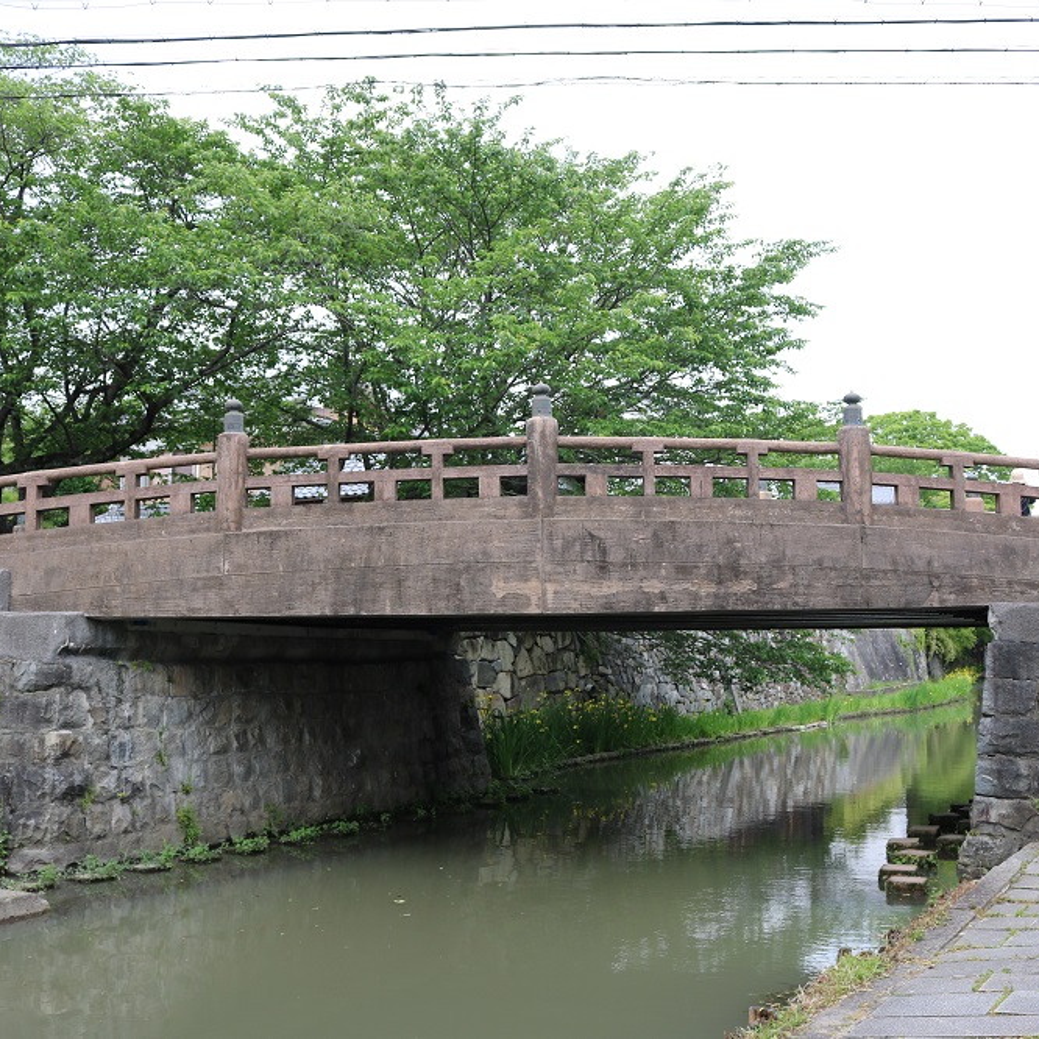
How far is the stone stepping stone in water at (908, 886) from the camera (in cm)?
1079.7
